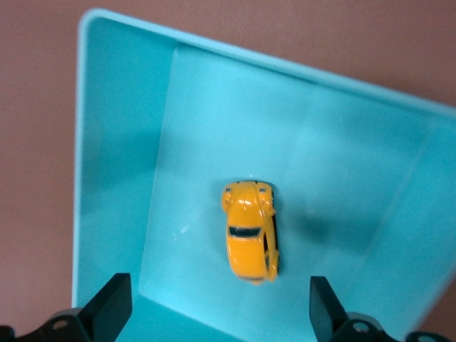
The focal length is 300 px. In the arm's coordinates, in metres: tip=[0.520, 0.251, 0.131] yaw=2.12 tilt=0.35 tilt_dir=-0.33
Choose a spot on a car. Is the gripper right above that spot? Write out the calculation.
Car: at (247, 199)
Going straight down, the gripper lands at: (263, 210)
Gap right in the picture ~ -0.014 m
Gap up in the picture ~ 0.010 m
Picture right, in the arm's axes = (cos(yaw), sin(yaw)) = (cos(2.12), sin(2.12)) = (-0.522, 0.853)
Picture up, in the arm's axes = (-sin(yaw), cos(yaw)) = (-0.853, -0.522)
Move = gap right * picture right + gap up * picture up = -0.014 * (-0.522, 0.853) + 0.010 * (-0.853, -0.522) = (-0.001, -0.017) m
New position = tip + move = (0.520, 0.251) + (-0.001, -0.017) = (0.519, 0.234) m
Distance to move = sqrt((-0.001)**2 + (-0.017)**2) = 0.017 m
Lined up (within 0.02 m)? 0.017 < 0.02, so yes
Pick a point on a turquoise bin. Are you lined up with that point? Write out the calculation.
Turquoise bin: at (375, 171)
Going straight down, the gripper lands at: (263, 210)
Gap right in the picture ~ 0.092 m
Gap up in the picture ~ 0.037 m
Picture right, in the arm's axes = (cos(yaw), sin(yaw)) = (cos(2.12), sin(2.12)) = (-0.522, 0.853)
Picture up, in the arm's axes = (-sin(yaw), cos(yaw)) = (-0.853, -0.522)
Move = gap right * picture right + gap up * picture up = 0.092 * (-0.522, 0.853) + 0.037 * (-0.853, -0.522) = (-0.080, 0.059) m
New position = tip + move = (0.520, 0.251) + (-0.080, 0.059) = (0.440, 0.310) m
Distance to move = sqrt((-0.080)**2 + 0.059**2) = 0.099 m
Lined up (within 0.02 m)? 0.099 >= 0.02, so no
